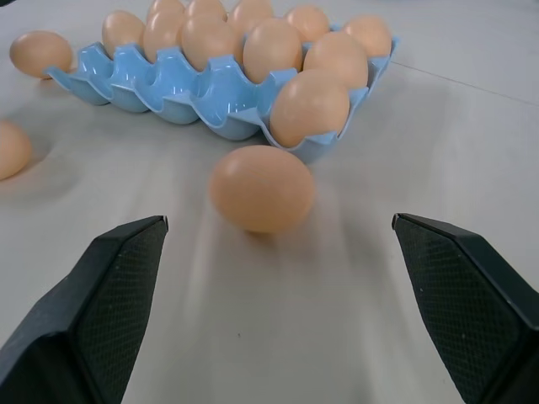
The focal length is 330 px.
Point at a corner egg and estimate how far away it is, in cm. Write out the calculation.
Pixel: (260, 188)
Endpoints: (215, 166), (308, 212)
Size in the image = √((308 − 215)² + (212 − 166)²) = 104 px
Physical size ≈ 4.8 cm
Depth = focal length × physical size / size in the image = 330 × 4.8 / 104 = 15.2 cm
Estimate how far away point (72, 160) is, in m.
0.221
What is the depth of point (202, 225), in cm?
16.9
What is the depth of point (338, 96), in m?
0.175
